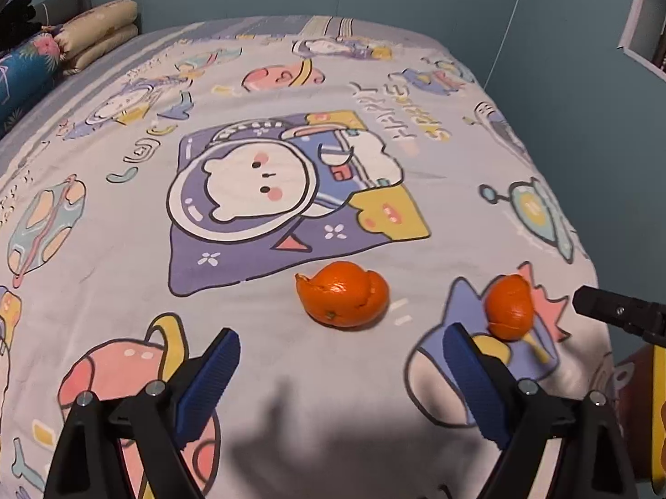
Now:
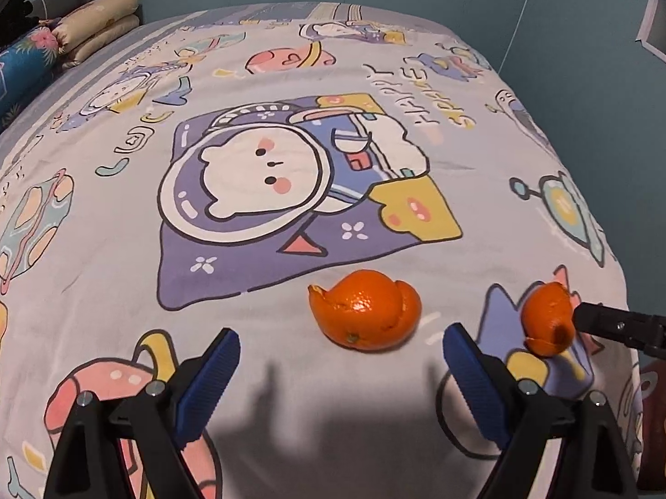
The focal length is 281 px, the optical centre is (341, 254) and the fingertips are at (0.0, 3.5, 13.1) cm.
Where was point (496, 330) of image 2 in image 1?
[460, 316]
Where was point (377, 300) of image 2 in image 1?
[350, 284]
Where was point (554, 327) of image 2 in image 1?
[516, 314]
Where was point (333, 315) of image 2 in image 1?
[314, 296]
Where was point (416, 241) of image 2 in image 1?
[387, 240]
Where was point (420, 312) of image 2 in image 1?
[388, 296]
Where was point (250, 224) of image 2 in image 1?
[247, 226]
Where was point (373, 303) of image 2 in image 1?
[346, 286]
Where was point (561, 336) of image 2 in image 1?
[522, 322]
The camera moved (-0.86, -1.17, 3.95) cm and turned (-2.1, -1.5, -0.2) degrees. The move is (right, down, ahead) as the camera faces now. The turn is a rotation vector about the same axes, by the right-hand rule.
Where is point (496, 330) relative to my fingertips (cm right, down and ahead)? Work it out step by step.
Same point in image 1: (460, 316)
Lens distortion: too large to triangulate
Depth: about 18.0 cm
Right of the camera: about 11.5 cm
Down from the camera: about 5.7 cm
From the fingertips = (right, down, depth) - fingertips = (11.5, 5.7, 18.0) - (0.0, 3.5, 13.1) = (11.5, 2.2, 4.9) cm
Between the fingers? no
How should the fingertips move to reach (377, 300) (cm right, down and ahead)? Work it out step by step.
Same point in image 1: (350, 284)
Lens distortion: small
Without the rotation = (350, 284) rotated by (2.1, 1.5, 0.2) degrees = (357, 274)
Disparity in y = 274 - 300 = -26 px
Pixels from centre = 274 - 254 = 20 px
Depth = (focal length * move down - pixels from centre * move ahead) / disparity = (281 * (-1.17) - 20 * 3.95) / (-26) = (-328.77 - 79) / (-26) = -407.77 / (-26) = 15.7 cm
Right of the camera = (x - centre x) * depth / focal length = (377 - 341) * 15.7 / 281 = 2.0 cm
Down from the camera = (y - centre y) * depth / focal length = (300 - 254) * 15.7 / 281 = 2.6 cm
From the fingertips = (right, down, depth) - fingertips = (2.0, 2.6, 15.7) - (0.0, 3.5, 13.1) = (2.0, -0.9, 2.6) cm
Between the fingers? no
